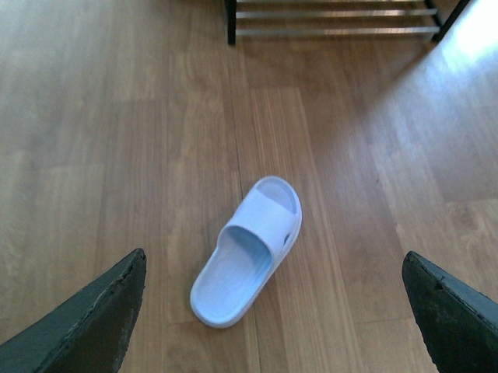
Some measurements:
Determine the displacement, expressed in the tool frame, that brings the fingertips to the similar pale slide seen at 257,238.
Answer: right by 0.1 inches, then down by 9.6 inches, then forward by 12.3 inches
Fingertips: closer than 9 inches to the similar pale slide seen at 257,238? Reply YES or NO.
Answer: NO
